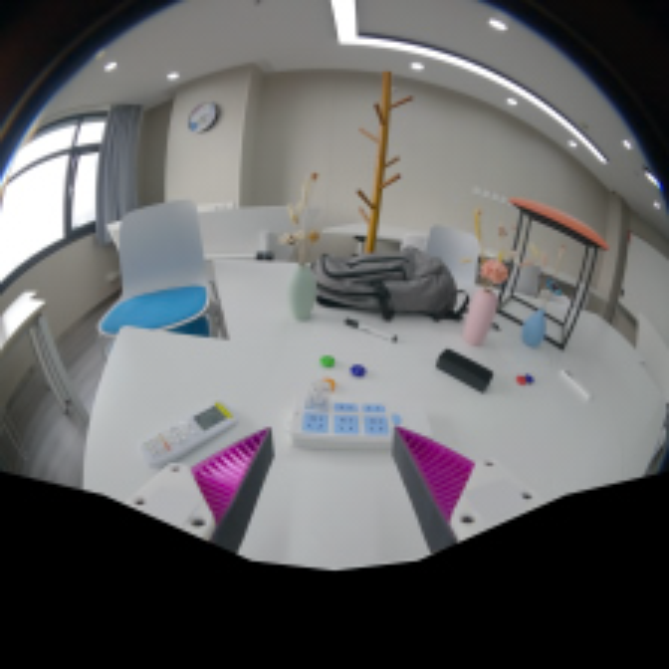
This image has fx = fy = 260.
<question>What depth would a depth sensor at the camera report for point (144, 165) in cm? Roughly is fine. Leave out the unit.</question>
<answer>221</answer>
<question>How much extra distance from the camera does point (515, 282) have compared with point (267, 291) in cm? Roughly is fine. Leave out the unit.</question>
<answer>18</answer>
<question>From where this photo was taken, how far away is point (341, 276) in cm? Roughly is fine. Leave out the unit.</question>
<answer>73</answer>
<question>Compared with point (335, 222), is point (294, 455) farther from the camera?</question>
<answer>no</answer>
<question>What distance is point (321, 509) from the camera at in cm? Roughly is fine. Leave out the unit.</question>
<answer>27</answer>
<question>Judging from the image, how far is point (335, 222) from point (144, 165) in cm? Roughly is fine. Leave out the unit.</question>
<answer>288</answer>
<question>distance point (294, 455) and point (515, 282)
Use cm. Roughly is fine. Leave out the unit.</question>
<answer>125</answer>
